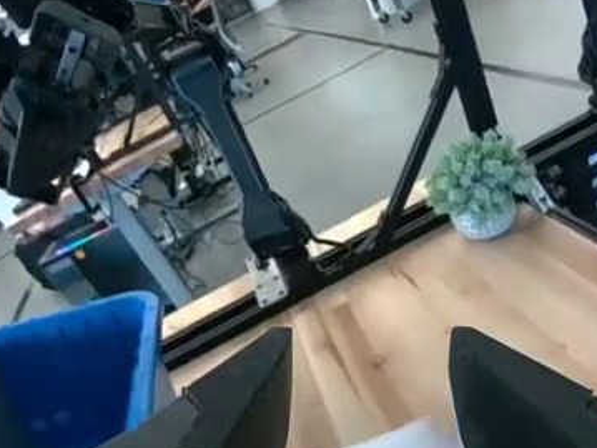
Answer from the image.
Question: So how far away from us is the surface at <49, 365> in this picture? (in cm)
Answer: 66.1 cm

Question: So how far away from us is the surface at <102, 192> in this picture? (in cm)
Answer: 202.2 cm

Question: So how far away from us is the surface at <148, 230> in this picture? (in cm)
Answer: 224.7 cm

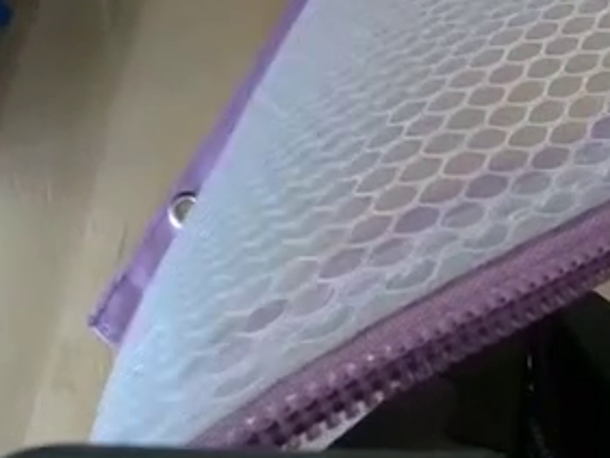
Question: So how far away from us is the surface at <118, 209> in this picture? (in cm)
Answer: 28.7 cm

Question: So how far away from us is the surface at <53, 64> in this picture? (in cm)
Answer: 29.3 cm

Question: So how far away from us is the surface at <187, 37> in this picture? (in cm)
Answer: 27.8 cm

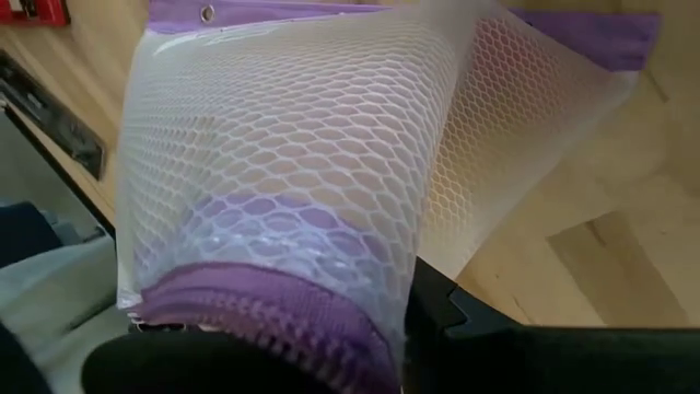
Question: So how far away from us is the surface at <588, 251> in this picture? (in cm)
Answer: 22.7 cm

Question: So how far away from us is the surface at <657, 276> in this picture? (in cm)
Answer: 21.7 cm

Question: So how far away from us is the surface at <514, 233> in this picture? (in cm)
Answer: 24.2 cm

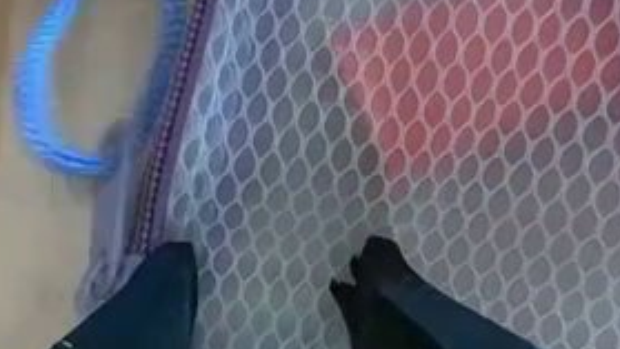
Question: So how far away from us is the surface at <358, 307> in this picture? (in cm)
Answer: 9.9 cm

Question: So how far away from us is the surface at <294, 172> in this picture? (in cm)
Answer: 12.0 cm

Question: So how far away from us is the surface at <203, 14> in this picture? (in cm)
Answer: 11.6 cm

